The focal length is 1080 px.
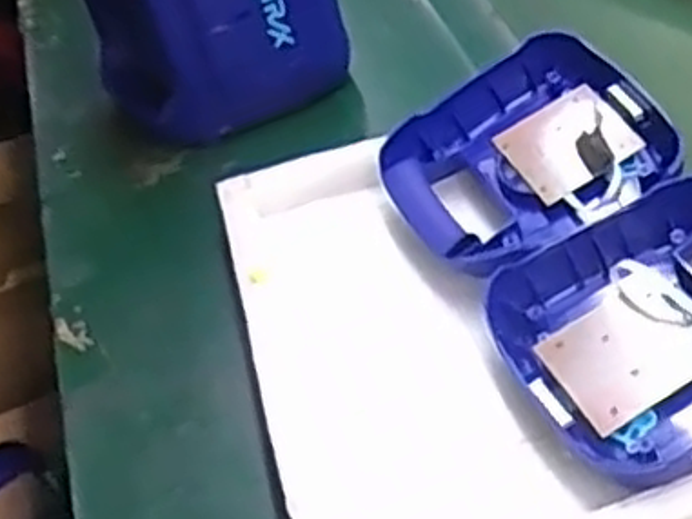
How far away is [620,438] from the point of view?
0.580 metres

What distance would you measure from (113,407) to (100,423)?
12mm

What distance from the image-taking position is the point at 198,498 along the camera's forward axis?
657 mm

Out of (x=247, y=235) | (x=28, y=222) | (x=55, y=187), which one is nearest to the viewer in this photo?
(x=247, y=235)

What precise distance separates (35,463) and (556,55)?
95.5cm

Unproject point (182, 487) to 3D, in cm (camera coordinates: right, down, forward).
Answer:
(-9.1, 13.0, 66.6)

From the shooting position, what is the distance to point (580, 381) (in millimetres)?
602

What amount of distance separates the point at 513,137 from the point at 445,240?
10.9 cm

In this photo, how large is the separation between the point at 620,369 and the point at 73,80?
0.593 metres

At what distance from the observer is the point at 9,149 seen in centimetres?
169.0

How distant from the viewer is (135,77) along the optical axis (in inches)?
34.23

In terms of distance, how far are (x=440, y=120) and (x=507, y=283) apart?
16.0 cm

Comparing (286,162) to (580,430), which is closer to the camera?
(580,430)

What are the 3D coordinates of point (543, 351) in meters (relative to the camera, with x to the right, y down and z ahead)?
(0.115, 0.054, 0.628)

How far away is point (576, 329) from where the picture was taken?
627mm

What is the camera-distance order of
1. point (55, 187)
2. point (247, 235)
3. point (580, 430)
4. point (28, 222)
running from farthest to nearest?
point (28, 222)
point (55, 187)
point (247, 235)
point (580, 430)

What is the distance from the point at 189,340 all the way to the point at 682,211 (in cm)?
32.1

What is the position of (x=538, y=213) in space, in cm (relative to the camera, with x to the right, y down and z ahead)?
(12.7, -3.0, 70.5)

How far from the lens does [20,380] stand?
1568 millimetres

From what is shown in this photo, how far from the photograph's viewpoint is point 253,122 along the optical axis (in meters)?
0.890

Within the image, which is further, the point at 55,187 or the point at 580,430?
the point at 55,187

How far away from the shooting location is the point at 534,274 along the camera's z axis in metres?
0.671
